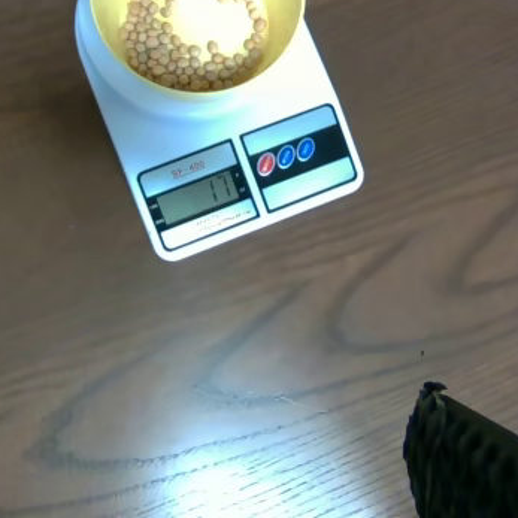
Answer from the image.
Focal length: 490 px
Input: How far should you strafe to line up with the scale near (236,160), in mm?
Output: 32 to the right
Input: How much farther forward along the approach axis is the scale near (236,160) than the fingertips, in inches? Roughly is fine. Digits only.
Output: 10
